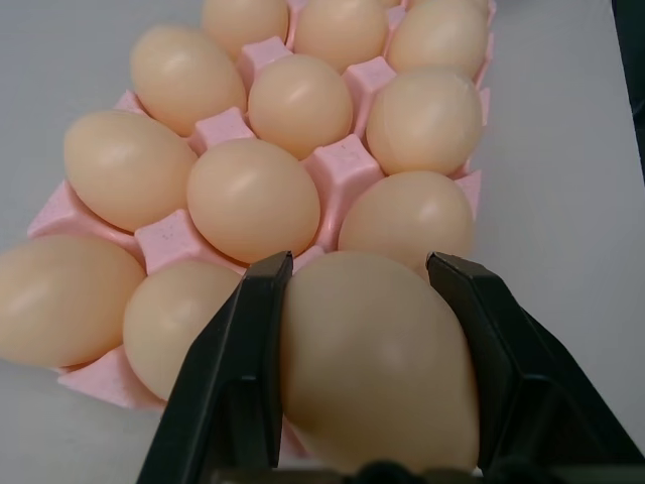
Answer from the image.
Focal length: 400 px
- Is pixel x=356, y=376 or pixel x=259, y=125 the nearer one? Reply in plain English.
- For pixel x=356, y=376 versus pixel x=259, y=125, closer to the camera is pixel x=356, y=376.
